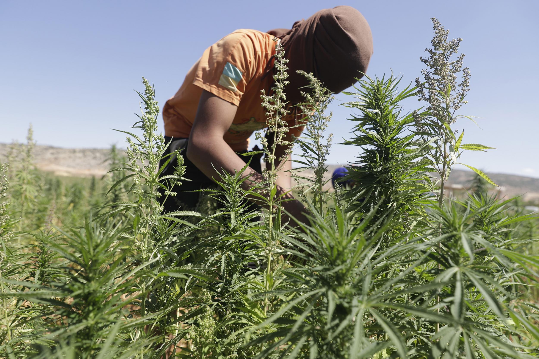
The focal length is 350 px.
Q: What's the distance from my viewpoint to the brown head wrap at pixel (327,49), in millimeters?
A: It's about 967 millimeters away.
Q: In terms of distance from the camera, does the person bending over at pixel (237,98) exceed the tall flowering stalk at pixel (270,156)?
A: Yes.
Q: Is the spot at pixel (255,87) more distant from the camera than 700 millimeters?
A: Yes.
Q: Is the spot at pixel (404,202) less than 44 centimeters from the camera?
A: No.
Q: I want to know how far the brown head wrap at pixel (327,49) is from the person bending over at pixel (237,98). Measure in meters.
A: They're about 0.280 meters apart.
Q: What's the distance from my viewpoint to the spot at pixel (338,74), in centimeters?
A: Looks like 99.8 centimeters.
